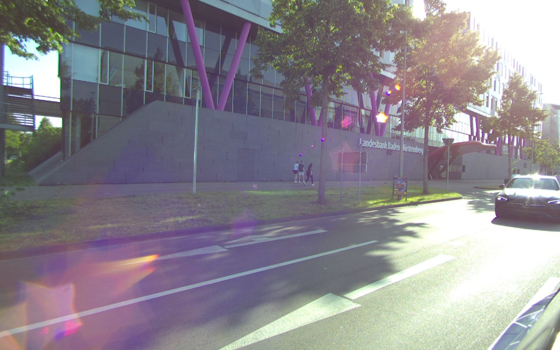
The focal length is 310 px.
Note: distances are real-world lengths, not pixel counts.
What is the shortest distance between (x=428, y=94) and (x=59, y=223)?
18.0 m

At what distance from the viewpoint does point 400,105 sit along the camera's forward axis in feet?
63.4

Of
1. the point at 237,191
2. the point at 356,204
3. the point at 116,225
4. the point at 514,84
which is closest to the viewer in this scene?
the point at 116,225

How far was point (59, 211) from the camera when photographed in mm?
8802

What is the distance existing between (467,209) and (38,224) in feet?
45.1

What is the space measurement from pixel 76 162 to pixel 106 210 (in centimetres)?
912

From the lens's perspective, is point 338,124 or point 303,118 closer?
point 303,118

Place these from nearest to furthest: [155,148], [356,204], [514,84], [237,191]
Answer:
[356,204] < [237,191] < [155,148] < [514,84]

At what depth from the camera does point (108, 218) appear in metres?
7.97

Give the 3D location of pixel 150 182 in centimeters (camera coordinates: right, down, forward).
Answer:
(-772, 45, 1842)

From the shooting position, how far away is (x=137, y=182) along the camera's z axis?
18.3m

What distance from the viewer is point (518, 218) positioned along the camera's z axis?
1040 cm

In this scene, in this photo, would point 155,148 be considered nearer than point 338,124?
Yes

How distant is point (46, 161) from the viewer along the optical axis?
25.2m

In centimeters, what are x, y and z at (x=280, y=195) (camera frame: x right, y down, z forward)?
(3, 95, 1527)

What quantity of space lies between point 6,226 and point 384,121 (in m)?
35.7

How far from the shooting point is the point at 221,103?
21899mm

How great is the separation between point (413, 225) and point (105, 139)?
632 inches

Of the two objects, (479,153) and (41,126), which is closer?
(479,153)

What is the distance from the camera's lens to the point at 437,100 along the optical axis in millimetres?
19535

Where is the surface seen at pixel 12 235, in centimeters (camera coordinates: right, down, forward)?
(-524, 115, 601)

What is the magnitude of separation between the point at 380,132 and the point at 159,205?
30.2 meters

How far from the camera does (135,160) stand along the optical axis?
18.1 metres
